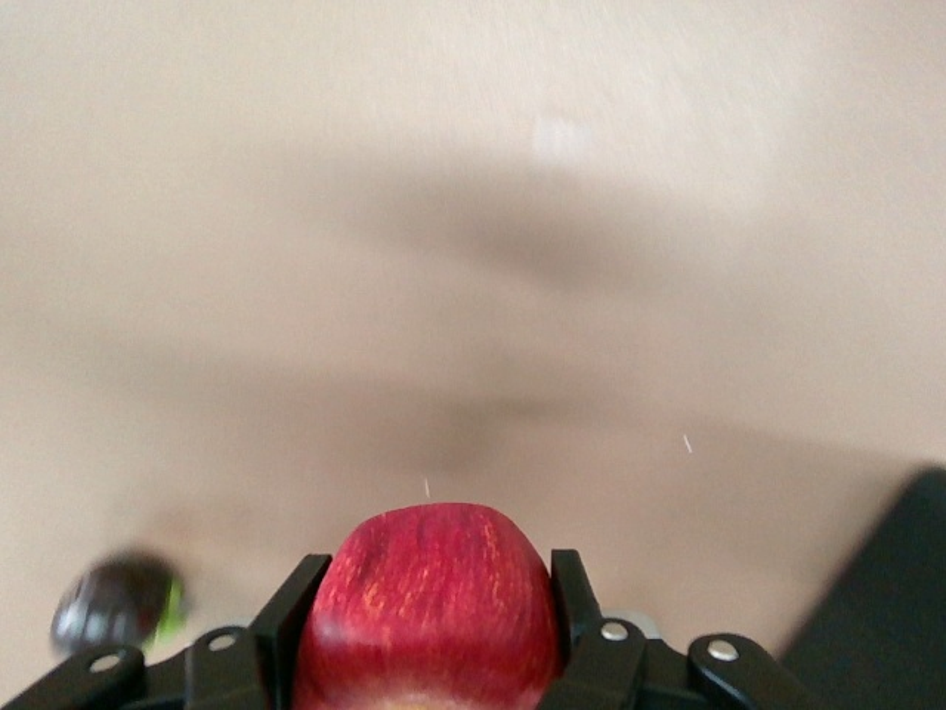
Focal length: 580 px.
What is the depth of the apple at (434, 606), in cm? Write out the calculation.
Actual size ≈ 5.5 cm
Edges: (312, 606), (553, 606)
Size in the image = 553 − 312 = 241 px
Depth = focal length × actual size / size in the image = 580 × 5.5 / 241 = 13.2 cm
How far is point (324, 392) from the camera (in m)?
0.317
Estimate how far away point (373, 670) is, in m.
0.114
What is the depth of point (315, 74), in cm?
25.6
